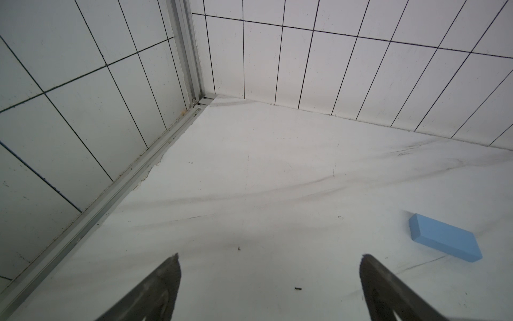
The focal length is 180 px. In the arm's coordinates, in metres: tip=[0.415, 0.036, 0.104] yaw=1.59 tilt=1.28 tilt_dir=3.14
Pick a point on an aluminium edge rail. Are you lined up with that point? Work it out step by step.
Aluminium edge rail: pixel (111, 200)
Where the gripper would land, going straight down: (252, 302)
Gap right in the image ≈ -0.209 m
Gap up in the image ≈ 0.118 m
Image right, in the arm's axes = (cos(yaw), sin(yaw)) = (cos(1.59), sin(1.59)) = (-0.019, 1.000)
Image up, in the arm's axes = (-sin(yaw), cos(yaw)) = (-1.000, -0.019)
Move = gap right × image right + gap up × image up = -0.209 × (-0.019, 1.000) + 0.118 × (-1.000, -0.019) = (-0.114, -0.211) m
Goal = tip + move = (0.415, 0.036) + (-0.114, -0.211) = (0.301, -0.175) m
Distance to move = √((-0.114)² + (-0.211)²) = 0.240 m
Lined up (within 0.02 m)? 0.240 ≥ 0.02, so no
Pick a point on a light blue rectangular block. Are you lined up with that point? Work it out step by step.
Light blue rectangular block: pixel (444, 240)
Where the gripper would land, going straight down: (252, 302)
Gap right in the image ≈ 0.207 m
Gap up in the image ≈ 0.052 m
Image right, in the arm's axes = (cos(yaw), sin(yaw)) = (cos(1.59), sin(1.59)) = (-0.019, 1.000)
Image up, in the arm's axes = (-sin(yaw), cos(yaw)) = (-1.000, -0.019)
Move = gap right × image right + gap up × image up = 0.207 × (-0.019, 1.000) + 0.052 × (-1.000, -0.019) = (-0.056, 0.206) m
Goal = tip + move = (0.415, 0.036) + (-0.056, 0.206) = (0.359, 0.242) m
Distance to move = √((-0.056)² + 0.206²) = 0.213 m
Lined up (within 0.02 m)? 0.213 ≥ 0.02, so no
